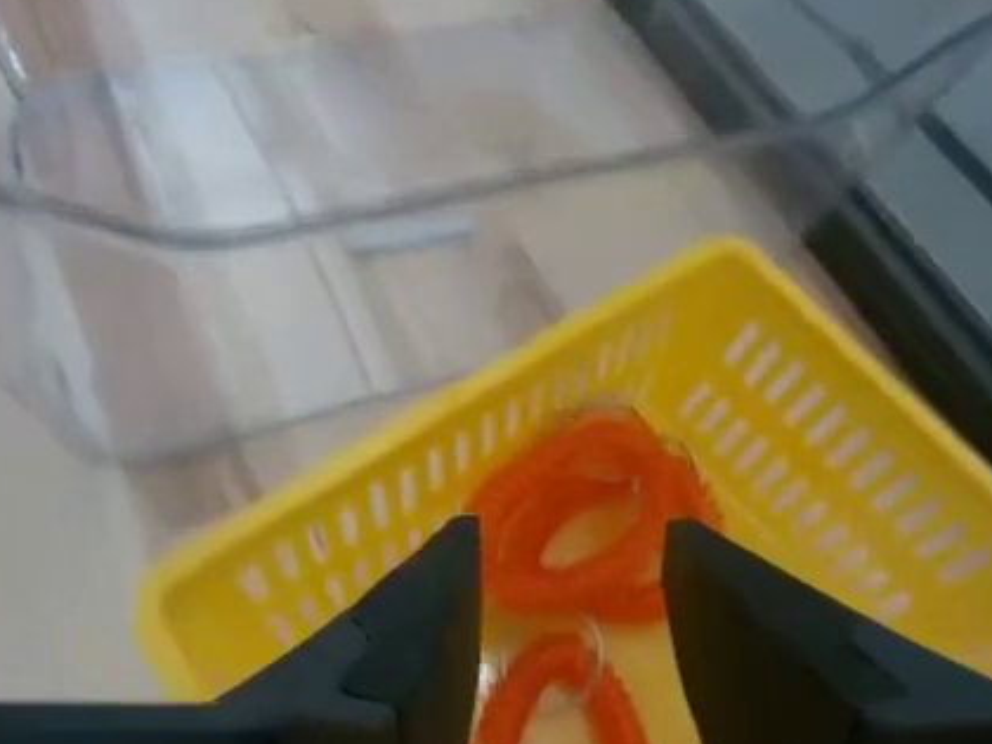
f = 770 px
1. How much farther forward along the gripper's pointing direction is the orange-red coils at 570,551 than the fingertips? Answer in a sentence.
Depth-wise, along the approach, the orange-red coils at 570,551 lie in front of the fingers by 71 mm.
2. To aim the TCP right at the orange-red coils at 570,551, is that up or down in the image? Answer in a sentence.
To be aimed dead at the orange-red coils at 570,551, I should move in my camera view down.
